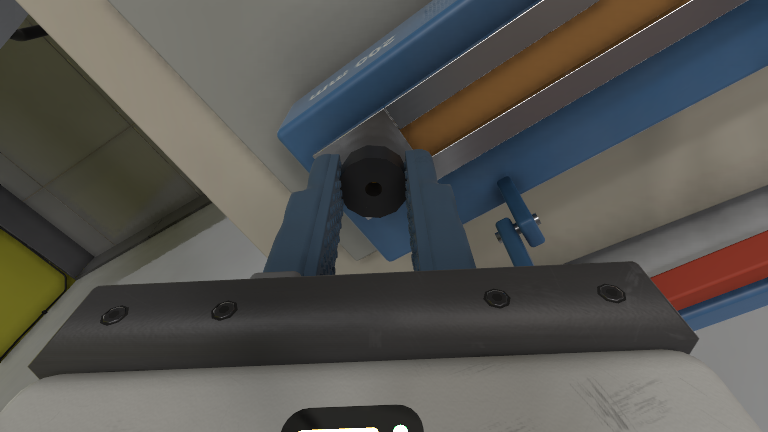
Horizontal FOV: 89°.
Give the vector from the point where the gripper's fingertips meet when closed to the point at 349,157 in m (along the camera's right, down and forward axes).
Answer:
(-0.009, -0.005, -0.009)

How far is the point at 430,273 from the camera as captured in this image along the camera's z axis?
0.078 m

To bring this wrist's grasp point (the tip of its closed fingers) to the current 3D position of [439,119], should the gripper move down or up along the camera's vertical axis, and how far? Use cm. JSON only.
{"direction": "up", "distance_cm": 2.7}

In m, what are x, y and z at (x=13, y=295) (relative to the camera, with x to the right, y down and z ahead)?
(-1.079, 0.231, 1.132)

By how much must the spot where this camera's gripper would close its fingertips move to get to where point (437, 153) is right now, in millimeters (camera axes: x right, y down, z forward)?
(30, -12, 25)

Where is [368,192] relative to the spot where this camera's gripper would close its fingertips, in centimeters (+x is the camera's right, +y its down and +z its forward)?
(-0.2, 0.8, -0.7)

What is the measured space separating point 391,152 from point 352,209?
1.10 inches

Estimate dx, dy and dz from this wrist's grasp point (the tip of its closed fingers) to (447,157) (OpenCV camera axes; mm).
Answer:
(35, -10, 26)

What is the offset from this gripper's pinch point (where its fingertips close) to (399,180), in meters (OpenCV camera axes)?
(0.010, 0.004, -0.012)

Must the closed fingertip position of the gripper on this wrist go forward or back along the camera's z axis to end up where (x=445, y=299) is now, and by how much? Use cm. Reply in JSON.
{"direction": "back", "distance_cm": 9.1}

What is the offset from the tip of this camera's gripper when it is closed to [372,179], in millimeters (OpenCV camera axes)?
(0, 4, -12)

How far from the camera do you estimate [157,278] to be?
88.6cm

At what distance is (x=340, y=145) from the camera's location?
184mm

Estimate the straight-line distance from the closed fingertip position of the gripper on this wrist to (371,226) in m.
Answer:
0.079

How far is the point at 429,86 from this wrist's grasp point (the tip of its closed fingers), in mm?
46

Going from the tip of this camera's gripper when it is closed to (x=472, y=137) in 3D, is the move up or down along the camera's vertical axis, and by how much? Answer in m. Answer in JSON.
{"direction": "up", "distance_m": 0.019}

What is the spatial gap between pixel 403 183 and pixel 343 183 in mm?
23

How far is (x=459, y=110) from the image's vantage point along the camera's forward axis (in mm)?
179

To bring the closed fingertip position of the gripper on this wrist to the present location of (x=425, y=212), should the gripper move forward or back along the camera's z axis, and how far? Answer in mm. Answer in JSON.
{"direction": "back", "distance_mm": 45}

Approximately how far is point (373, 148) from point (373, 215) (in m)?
0.027
